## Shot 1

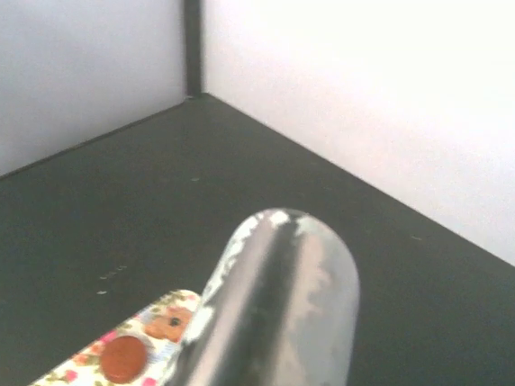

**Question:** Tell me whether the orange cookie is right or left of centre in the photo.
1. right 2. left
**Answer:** 2

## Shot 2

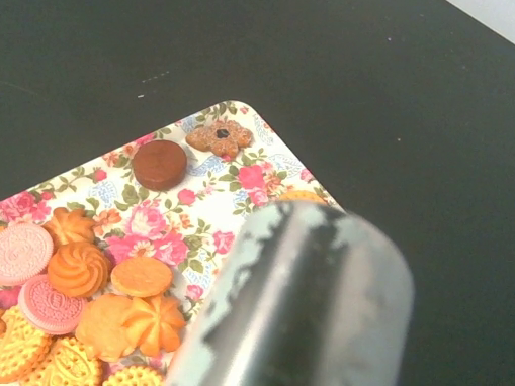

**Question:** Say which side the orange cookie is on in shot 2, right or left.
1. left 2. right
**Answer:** 1

